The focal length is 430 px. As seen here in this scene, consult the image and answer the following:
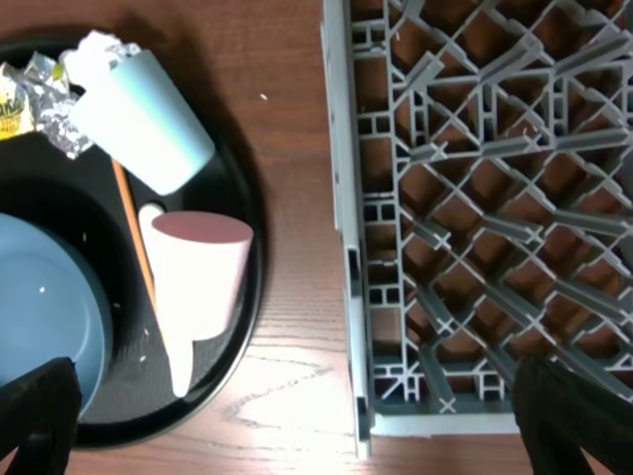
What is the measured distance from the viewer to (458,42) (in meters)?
0.322

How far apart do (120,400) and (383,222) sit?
0.288 m

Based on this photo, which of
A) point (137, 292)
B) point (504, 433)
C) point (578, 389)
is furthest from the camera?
point (137, 292)

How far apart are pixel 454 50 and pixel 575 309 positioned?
0.222 m

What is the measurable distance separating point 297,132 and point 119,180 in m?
0.156

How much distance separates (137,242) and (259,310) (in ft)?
0.395

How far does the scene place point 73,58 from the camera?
12.43 inches

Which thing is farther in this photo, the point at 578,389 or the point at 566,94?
the point at 566,94

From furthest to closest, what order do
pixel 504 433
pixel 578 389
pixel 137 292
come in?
pixel 137 292, pixel 504 433, pixel 578 389

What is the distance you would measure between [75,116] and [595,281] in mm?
403

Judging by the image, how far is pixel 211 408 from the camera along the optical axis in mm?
386

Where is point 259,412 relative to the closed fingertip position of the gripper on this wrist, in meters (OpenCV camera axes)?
(-0.047, 0.123, 0.288)

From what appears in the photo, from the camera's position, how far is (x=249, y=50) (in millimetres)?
339

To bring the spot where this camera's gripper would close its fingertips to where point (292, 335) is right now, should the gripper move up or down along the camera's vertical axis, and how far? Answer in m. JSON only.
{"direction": "down", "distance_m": 0.051}

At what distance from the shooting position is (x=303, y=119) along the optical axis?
13.53 inches

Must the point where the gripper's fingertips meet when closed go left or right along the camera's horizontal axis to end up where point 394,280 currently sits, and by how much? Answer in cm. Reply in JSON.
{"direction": "right", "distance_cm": 6.7}

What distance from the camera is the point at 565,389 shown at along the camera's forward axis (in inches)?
3.14

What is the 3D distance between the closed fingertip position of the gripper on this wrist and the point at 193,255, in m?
0.225

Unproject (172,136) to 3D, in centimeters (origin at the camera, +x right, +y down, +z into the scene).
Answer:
(-10.2, -7.1, 29.5)

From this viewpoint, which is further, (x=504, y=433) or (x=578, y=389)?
(x=504, y=433)

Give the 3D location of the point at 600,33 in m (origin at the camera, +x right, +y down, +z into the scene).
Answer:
(0.198, -0.142, 0.305)

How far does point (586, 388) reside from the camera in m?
0.079

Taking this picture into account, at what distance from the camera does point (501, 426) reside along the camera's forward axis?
1.122 ft

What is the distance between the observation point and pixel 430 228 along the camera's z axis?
0.332 meters

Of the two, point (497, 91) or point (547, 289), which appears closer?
point (497, 91)

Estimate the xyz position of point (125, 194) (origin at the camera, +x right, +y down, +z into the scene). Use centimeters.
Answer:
(-16.2, -3.6, 35.5)

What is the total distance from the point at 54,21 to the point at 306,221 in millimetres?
270
